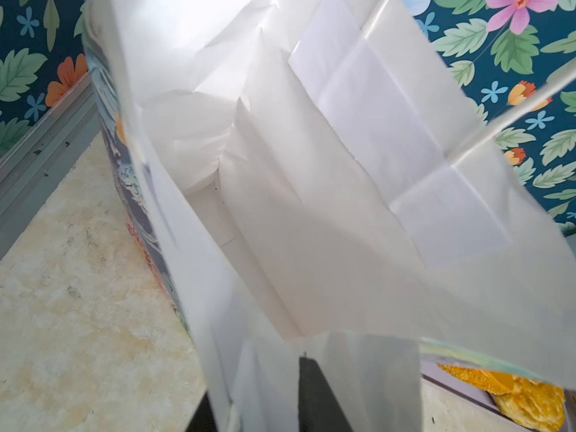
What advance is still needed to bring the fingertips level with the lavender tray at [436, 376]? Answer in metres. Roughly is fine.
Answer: 0.17 m
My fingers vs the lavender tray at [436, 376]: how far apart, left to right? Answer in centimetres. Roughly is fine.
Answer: 21 cm right
